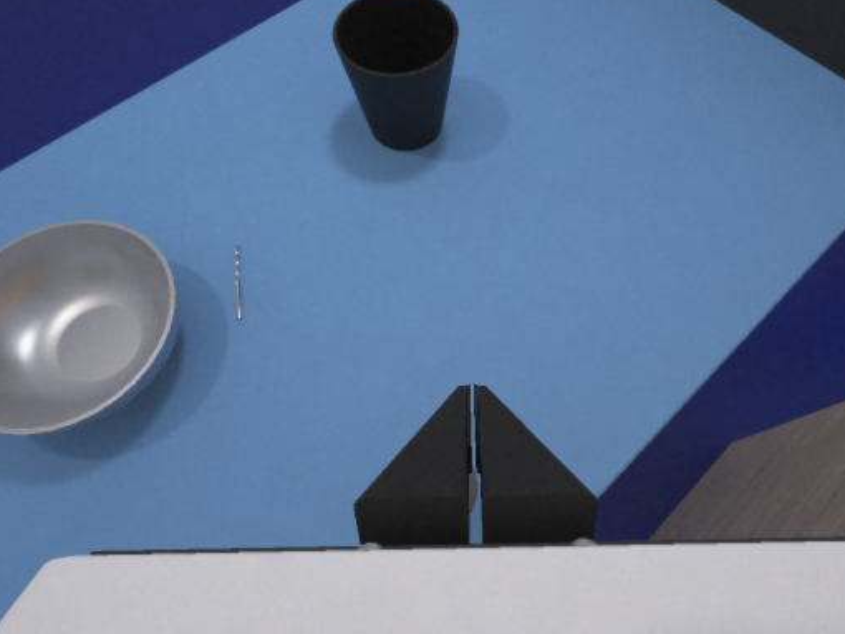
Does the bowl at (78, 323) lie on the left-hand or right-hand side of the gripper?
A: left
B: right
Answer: A
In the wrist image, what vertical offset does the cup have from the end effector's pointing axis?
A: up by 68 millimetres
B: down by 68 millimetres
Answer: A
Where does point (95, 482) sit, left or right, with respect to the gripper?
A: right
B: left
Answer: B
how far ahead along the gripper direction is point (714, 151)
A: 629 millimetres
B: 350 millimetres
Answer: B
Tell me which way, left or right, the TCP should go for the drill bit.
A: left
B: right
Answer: A
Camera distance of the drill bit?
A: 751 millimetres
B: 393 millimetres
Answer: B
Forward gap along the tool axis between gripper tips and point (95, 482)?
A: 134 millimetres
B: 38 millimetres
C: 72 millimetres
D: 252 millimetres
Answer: A
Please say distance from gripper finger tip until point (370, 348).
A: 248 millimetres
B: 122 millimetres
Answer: A
